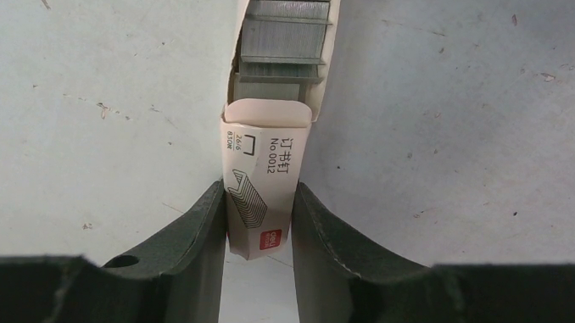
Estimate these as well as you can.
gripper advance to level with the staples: 0.6 inches
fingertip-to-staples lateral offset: 0.3 inches right
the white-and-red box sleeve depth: 5.0 inches
